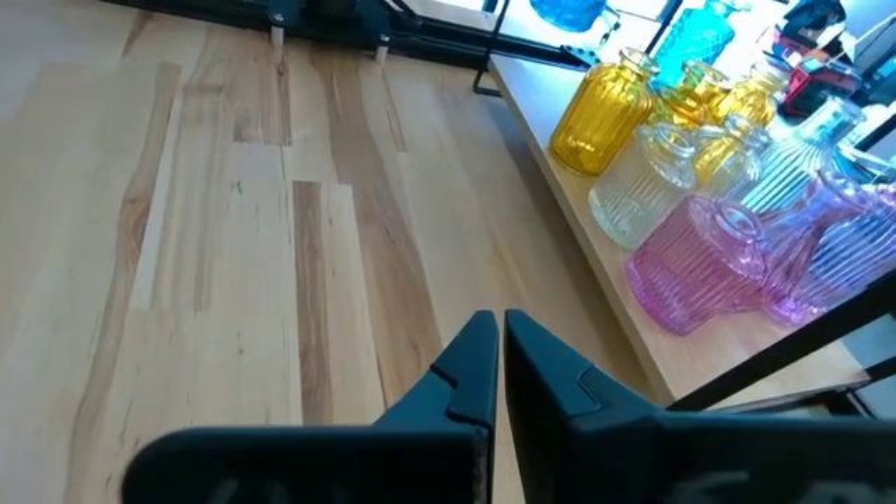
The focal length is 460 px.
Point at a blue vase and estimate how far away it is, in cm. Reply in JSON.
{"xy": [702, 34], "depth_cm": 43.3}
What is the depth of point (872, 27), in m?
3.70
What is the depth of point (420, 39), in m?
0.52
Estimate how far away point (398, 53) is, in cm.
51.9
